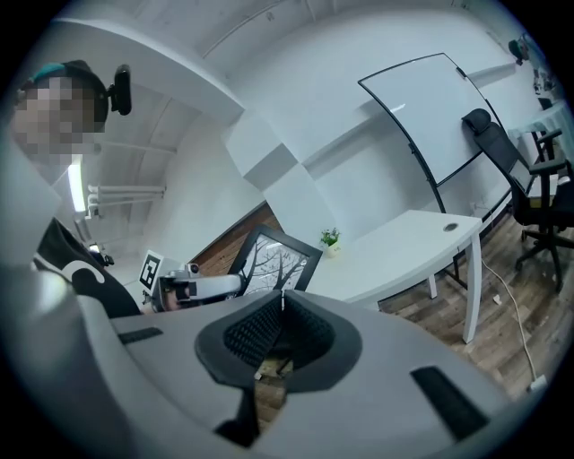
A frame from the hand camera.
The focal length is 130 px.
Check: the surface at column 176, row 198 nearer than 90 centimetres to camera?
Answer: no
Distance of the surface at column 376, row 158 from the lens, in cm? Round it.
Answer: roughly 93 centimetres
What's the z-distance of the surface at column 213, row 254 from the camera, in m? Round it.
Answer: roughly 1.76 metres
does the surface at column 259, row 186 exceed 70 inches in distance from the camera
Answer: no
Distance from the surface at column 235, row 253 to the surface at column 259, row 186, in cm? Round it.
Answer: roughly 94 centimetres
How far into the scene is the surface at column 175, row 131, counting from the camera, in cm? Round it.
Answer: roughly 136 centimetres
